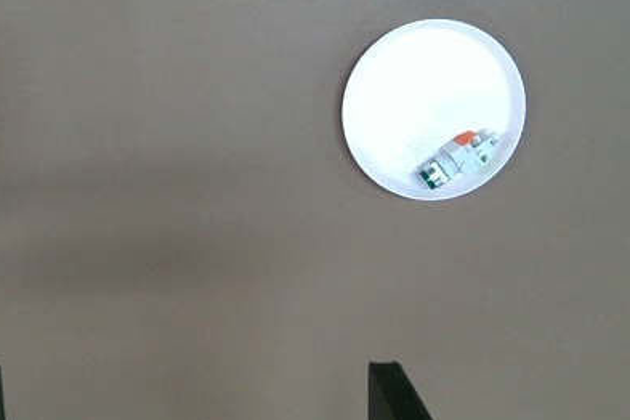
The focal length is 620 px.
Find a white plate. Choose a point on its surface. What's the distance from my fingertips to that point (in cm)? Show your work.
Where the fingertips would meet: pixel (185, 375), depth ≈ 16.4 cm
White plate: pixel (435, 79), depth ≈ 63.6 cm
Ahead = object depth - fingertip depth = 63.6 - 16.4 = 47.2 cm
Right of the fingertips ≈ 22.5 cm
Down from the fingertips ≈ -13.2 cm
Straight-line distance = sqrt(ahead^2 + right^2 + down^2) = sqrt(47.2^2 + 22.5^2 + (-13.2)^2) = 53.9 cm
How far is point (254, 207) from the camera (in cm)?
67.1
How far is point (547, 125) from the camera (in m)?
0.643
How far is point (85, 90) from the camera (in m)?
0.662
